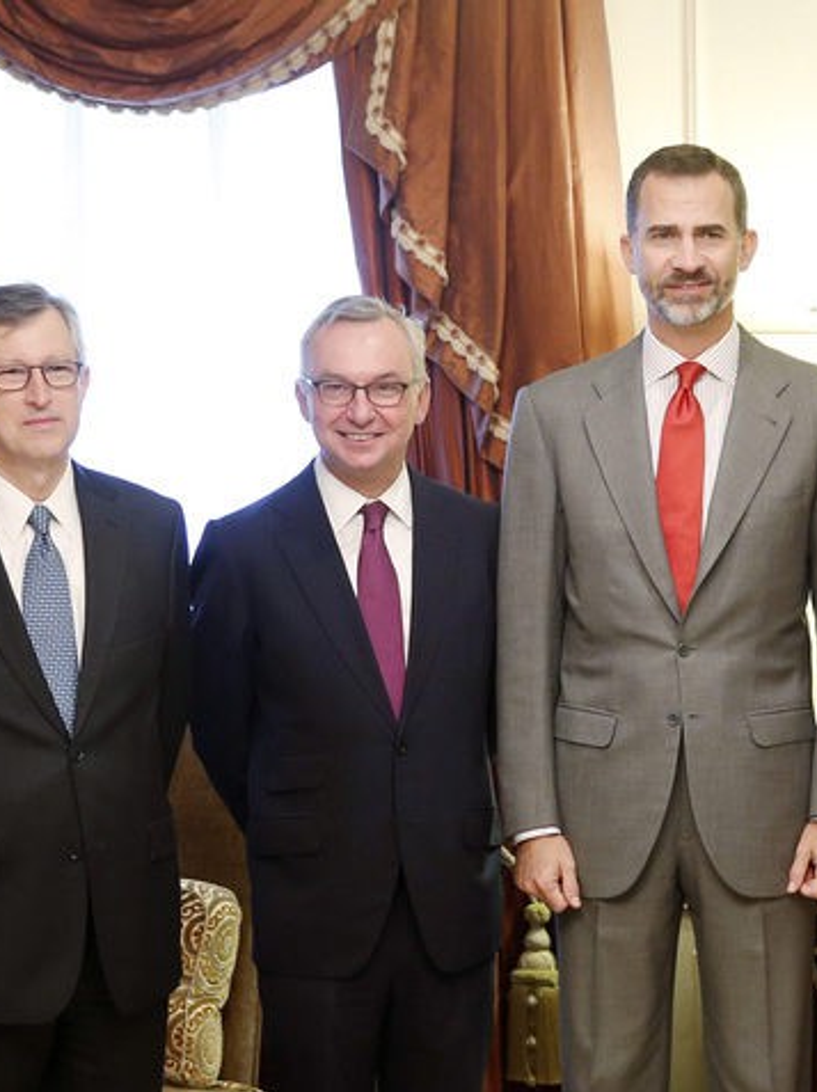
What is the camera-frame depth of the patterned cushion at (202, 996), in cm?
378.1
